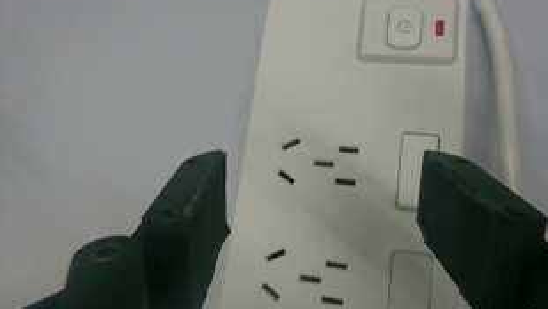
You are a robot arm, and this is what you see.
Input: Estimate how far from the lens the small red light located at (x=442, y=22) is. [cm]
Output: About 15.2 cm
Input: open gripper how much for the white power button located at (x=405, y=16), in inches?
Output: About 0.5 in
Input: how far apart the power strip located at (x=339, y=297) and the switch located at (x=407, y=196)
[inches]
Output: About 1.7 in
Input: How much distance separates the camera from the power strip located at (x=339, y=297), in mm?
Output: About 136 mm
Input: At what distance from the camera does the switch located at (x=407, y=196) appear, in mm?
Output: About 139 mm
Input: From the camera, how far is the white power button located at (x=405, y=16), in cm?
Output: About 15.5 cm
